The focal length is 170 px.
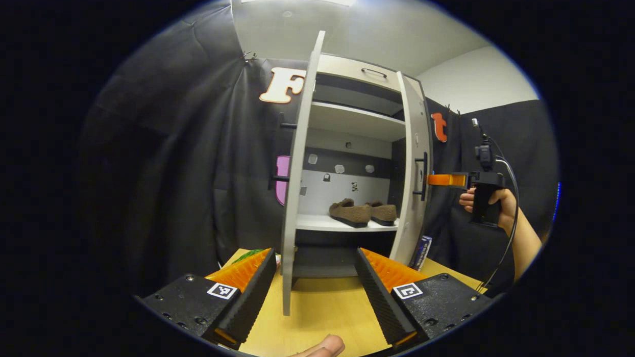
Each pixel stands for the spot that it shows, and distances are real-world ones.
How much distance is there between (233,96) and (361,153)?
76.9cm

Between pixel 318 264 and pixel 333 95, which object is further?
pixel 333 95

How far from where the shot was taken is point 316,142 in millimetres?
750

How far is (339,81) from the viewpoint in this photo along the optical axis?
21.59 inches

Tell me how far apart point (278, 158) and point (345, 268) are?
0.628 metres

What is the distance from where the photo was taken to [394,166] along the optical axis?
76.7 centimetres

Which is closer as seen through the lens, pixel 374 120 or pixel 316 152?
pixel 374 120

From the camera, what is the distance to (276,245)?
2.633 ft

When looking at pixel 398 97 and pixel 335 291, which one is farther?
pixel 398 97

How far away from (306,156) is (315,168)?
0.246ft

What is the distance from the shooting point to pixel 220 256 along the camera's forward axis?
64.1 cm

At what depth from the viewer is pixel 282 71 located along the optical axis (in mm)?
748

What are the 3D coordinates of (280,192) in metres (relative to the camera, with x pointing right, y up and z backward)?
(-0.182, -0.078, -0.786)

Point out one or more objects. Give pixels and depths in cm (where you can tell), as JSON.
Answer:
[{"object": "shoe cabinet", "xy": [355, 161], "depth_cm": 77.7}, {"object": "table", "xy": [321, 309]}]

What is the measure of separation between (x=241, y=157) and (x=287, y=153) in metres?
0.240

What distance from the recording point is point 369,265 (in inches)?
4.16

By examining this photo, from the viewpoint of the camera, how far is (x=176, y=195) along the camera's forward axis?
0.437 meters

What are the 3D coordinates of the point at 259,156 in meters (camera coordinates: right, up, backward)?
(-0.288, 0.126, -0.768)
